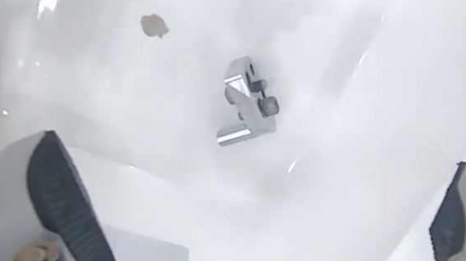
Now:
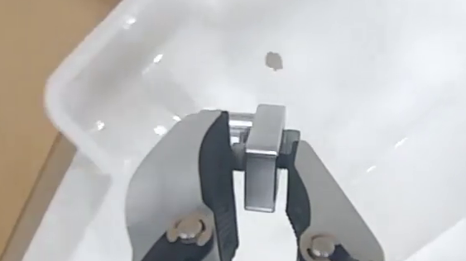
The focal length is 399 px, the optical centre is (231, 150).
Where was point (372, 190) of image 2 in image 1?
[345, 128]
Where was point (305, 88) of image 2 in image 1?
[210, 44]
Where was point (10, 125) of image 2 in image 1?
out of view
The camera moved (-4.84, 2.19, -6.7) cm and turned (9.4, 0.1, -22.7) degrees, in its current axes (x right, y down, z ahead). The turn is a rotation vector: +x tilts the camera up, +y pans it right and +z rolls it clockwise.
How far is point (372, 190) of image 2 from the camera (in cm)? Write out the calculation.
Match in image 1: (345, 128)
Lens distortion: small
Without the rotation = (345, 128) rotated by (-9.4, -0.1, 22.7) degrees = (333, 238)
Parallax in y = 238 - 190 = 48 px
Pixels from centre = 238 - 150 = 88 px
Depth = (focal length * move down - pixels from centre * move ahead) / parallax = (399 * 2.19 - 88 * (-6.7)) / 48 = (873.81 - (-589.6)) / 48 = 1463.41 / 48 = 30.5 cm
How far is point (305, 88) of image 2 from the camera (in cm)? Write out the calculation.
Match in image 1: (210, 44)
Lens distortion: small
Without the rotation = (210, 44) rotated by (-9.4, -0.1, 22.7) degrees = (239, 110)
Parallax in x = 239 - 305 = -66 px
Pixels from centre = 239 - 231 = 8 px
Depth = (focal length * move right - pixels from centre * move ahead) / parallax = (399 * (-4.84) - 8 * (-6.7)) / (-66) = (-1931.16 - (-53.6)) / (-66) = -1877.56 / (-66) = 28.4 cm
